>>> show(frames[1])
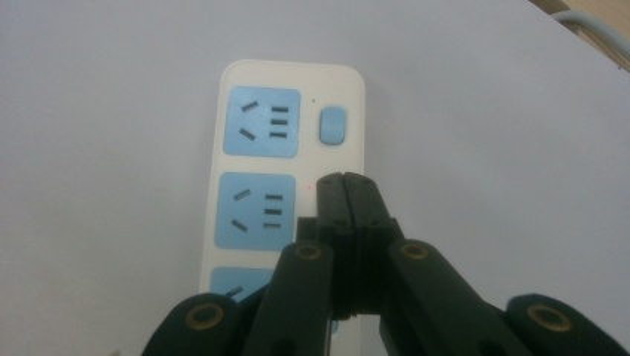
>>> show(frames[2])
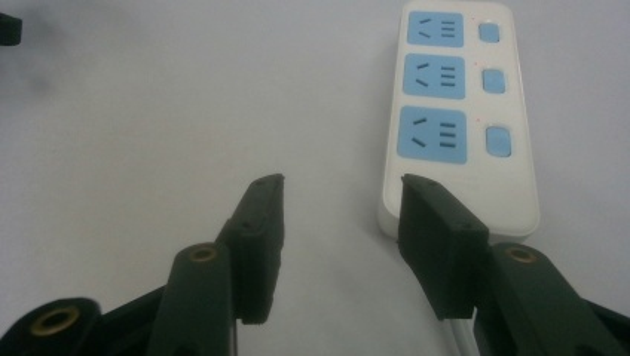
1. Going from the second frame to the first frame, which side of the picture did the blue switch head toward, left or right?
Left.
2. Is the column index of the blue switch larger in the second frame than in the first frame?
Yes.
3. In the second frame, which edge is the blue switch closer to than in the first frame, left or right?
Right.
